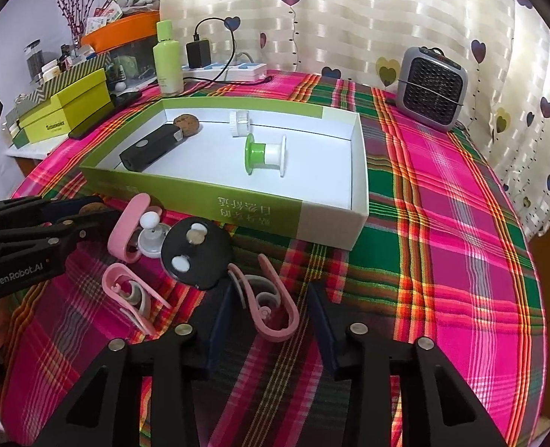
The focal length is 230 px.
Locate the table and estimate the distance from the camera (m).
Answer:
(457,276), 0.127 m

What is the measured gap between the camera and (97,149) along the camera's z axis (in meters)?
0.164

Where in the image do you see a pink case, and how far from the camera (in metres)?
[128, 227], 0.124 metres

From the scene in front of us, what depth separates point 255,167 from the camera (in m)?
0.180

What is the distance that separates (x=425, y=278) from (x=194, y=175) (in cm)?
19.7

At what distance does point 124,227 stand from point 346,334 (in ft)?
0.450

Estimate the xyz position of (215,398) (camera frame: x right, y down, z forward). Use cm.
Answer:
(-2.8, 8.5, 8.5)

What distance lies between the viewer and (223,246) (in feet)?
0.401

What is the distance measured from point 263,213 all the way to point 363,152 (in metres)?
0.091

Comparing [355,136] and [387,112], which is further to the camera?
[387,112]

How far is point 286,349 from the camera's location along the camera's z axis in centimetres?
10.4

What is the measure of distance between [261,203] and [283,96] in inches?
10.45

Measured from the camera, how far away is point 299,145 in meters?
0.217

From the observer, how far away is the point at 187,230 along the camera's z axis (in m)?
0.120

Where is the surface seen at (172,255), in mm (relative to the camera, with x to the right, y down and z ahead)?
(-54, 17, 112)

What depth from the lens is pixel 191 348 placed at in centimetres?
6.8

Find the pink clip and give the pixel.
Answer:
[270,306]

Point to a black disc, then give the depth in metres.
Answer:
(194, 253), 0.116 metres

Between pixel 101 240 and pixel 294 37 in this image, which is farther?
pixel 294 37

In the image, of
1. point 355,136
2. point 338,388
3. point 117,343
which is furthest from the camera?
point 355,136

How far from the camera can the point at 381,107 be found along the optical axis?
1.071 ft
